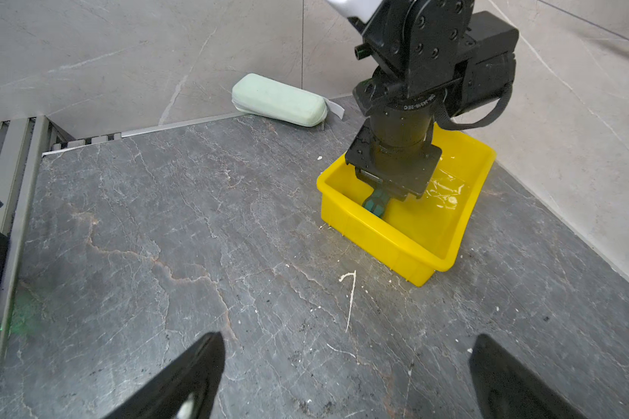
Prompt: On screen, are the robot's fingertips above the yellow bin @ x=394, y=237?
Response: no

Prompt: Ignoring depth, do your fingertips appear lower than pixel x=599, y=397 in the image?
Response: no

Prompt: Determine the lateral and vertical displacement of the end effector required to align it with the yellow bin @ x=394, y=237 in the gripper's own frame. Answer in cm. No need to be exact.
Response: right 5 cm / down 7 cm

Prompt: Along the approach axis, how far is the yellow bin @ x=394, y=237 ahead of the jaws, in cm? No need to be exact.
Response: roughly 16 cm

